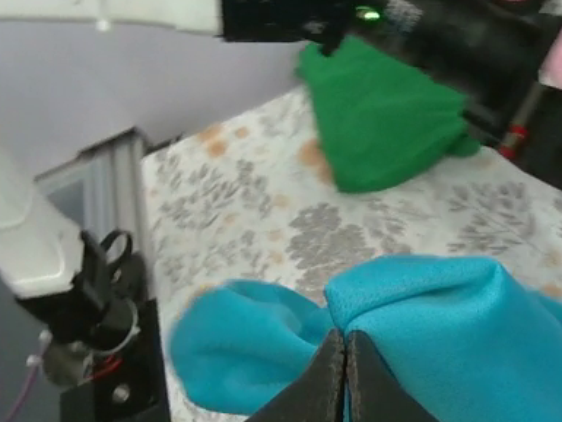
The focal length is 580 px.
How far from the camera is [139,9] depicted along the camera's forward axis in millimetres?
327

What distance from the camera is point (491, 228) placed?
1.816 feet

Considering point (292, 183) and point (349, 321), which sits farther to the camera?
point (292, 183)

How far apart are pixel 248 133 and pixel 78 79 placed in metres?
0.221

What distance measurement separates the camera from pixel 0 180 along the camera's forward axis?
0.448m

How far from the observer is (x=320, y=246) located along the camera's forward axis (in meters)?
0.619

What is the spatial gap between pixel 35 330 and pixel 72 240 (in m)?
0.225

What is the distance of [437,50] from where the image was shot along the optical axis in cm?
33.0

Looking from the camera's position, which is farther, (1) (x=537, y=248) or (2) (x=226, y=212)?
(2) (x=226, y=212)

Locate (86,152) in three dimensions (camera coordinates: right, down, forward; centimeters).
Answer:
(-27.1, -8.0, 85.9)

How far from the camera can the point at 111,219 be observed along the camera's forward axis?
76.7cm

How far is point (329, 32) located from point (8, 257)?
33.0cm

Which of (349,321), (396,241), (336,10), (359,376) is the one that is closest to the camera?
(359,376)

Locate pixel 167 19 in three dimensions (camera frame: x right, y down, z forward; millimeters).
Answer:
(-60, -103, 331)

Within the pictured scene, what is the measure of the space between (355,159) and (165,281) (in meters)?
0.257

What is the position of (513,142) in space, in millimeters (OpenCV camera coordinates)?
(140, -42, 338)

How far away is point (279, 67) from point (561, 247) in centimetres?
45.4

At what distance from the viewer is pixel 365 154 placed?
64.6 cm

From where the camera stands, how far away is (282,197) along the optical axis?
67.9cm

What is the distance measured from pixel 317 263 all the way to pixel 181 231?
0.189m

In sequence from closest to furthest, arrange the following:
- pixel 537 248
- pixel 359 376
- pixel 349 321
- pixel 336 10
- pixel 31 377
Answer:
pixel 359 376 → pixel 349 321 → pixel 336 10 → pixel 537 248 → pixel 31 377

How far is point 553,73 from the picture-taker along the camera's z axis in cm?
61.5

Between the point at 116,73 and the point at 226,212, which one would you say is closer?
the point at 226,212
